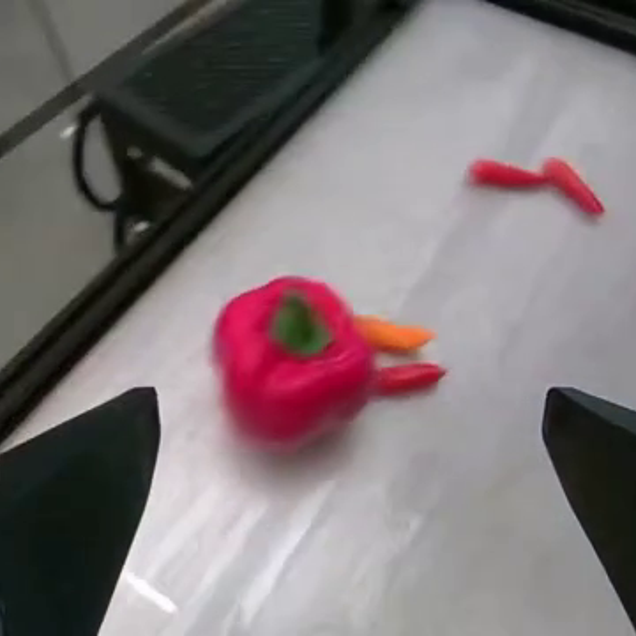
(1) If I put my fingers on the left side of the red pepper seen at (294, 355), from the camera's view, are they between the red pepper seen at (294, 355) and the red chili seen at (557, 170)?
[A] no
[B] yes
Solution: [A] no
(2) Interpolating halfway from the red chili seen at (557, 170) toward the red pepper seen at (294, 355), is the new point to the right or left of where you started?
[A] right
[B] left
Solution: [B] left
